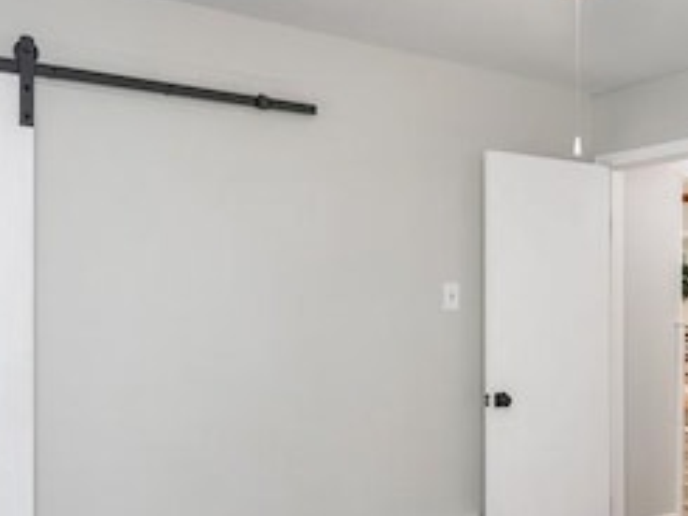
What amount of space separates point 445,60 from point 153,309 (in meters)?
1.76

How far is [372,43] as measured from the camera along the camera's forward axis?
3734mm

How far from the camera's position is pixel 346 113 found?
3687 millimetres

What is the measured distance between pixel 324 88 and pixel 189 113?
59cm

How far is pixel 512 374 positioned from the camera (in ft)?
12.6

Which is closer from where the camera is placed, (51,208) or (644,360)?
(51,208)

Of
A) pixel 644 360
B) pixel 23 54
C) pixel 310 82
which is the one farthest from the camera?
pixel 644 360

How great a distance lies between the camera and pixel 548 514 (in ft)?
12.8

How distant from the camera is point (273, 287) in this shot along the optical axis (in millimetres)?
3482

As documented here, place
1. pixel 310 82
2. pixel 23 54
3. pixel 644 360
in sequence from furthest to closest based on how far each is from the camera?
1. pixel 644 360
2. pixel 310 82
3. pixel 23 54

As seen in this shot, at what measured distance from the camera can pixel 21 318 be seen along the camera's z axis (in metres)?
3.02

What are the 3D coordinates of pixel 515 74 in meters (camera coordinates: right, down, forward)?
(0.88, -0.93, 4.10)

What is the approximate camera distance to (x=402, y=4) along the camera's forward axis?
321 cm

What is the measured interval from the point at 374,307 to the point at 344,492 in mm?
821

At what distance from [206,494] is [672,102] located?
280cm

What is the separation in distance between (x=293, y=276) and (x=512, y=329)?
1.09 metres

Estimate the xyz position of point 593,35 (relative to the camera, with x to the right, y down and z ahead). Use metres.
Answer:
(1.07, -0.95, 3.39)

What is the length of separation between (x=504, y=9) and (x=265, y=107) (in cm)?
103

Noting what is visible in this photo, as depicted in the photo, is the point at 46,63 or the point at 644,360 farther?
the point at 644,360

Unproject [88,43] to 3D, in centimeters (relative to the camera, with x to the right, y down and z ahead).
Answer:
(-86, -75, 324)

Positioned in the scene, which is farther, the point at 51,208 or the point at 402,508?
the point at 402,508

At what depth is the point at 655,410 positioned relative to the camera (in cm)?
439

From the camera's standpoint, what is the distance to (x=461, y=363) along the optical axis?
3885 mm
